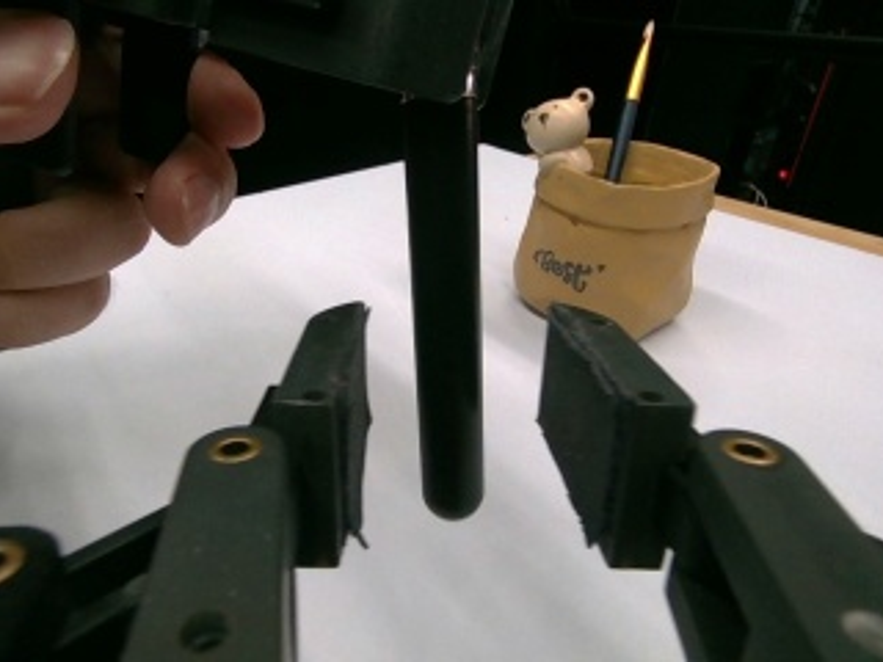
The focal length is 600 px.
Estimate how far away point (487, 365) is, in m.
0.266
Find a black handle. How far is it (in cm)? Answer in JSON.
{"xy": [442, 302], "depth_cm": 9.7}
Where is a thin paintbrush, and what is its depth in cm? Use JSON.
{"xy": [633, 95], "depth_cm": 29.1}
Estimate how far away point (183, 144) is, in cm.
12.9
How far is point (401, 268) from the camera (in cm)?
35.1
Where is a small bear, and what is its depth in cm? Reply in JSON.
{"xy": [556, 128], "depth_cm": 25.9}
